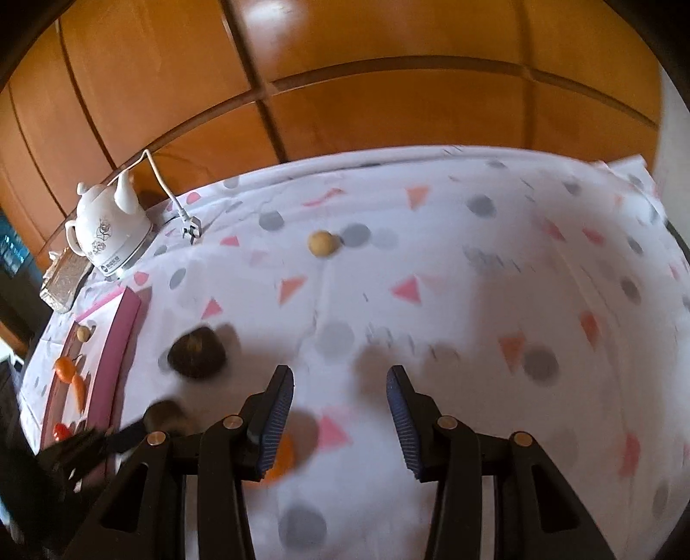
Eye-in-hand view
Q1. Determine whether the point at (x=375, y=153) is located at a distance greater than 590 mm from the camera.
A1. no

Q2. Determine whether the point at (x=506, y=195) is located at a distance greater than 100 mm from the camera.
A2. yes

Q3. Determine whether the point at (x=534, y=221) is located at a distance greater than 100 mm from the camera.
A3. yes

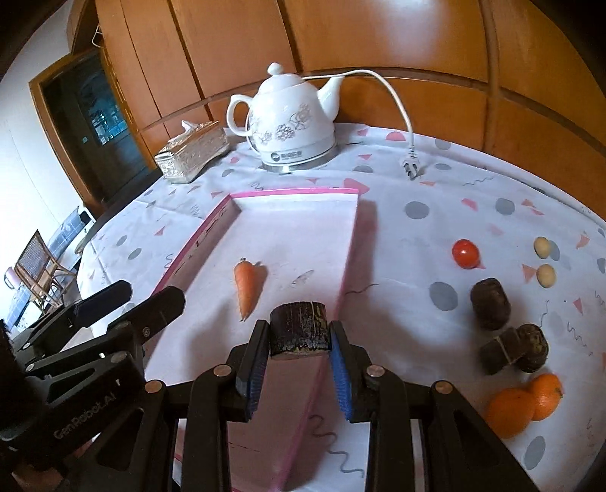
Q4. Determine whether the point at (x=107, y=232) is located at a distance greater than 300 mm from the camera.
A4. yes

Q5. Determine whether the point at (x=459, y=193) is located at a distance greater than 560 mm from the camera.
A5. no

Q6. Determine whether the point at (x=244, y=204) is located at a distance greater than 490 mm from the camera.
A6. no

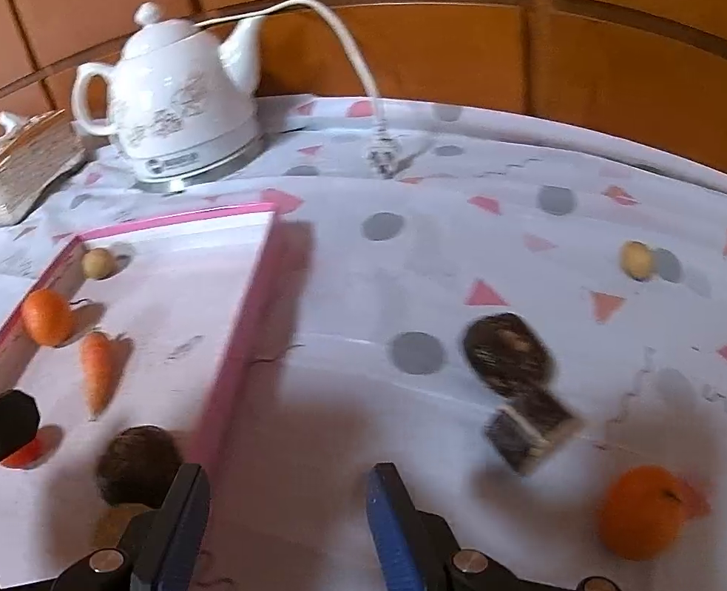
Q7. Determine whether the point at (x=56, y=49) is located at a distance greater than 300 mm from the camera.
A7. yes

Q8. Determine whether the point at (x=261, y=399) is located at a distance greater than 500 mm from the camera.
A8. no

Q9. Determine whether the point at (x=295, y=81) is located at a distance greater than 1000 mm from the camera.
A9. no

